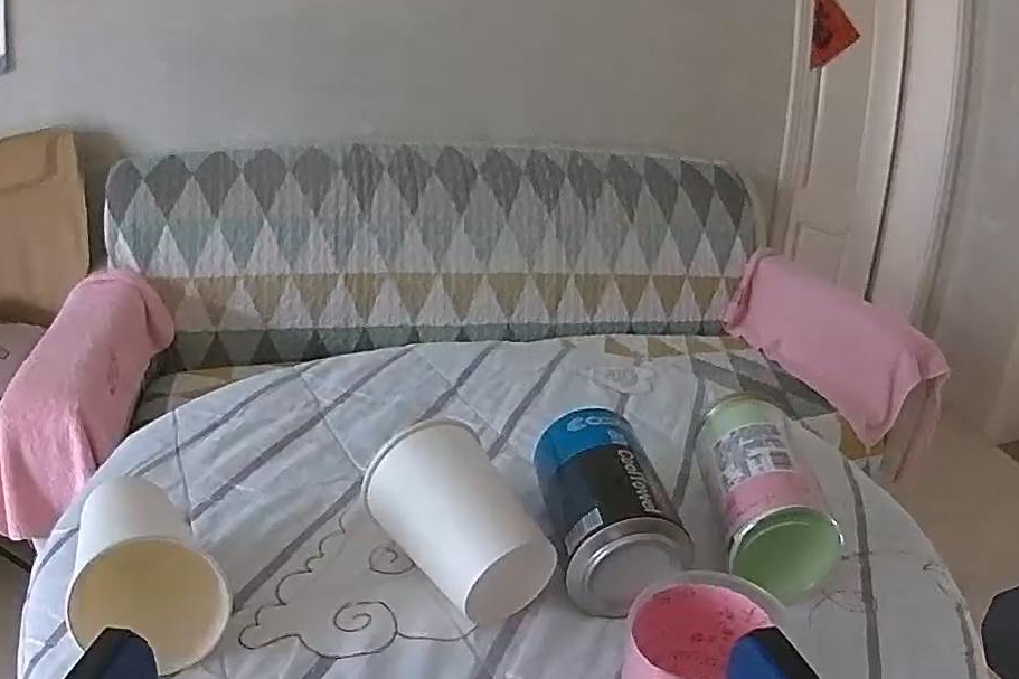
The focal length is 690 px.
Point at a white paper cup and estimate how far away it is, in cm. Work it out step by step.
Position in the image: (436, 492)
Endpoints: (396, 435), (517, 611)
Size in pixels = √((517 − 396)² + (611 − 435)²) = 214 px
Physical size ≈ 10.3 cm
Depth = focal length × physical size ÷ size in pixels = 690 × 10.3 ÷ 214 = 33.2 cm
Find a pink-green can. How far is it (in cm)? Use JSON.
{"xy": [784, 544], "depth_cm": 30.8}
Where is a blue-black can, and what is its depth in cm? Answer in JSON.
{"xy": [616, 528], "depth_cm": 29.9}
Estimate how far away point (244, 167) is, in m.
1.33
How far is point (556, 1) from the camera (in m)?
1.37
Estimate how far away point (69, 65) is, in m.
1.20
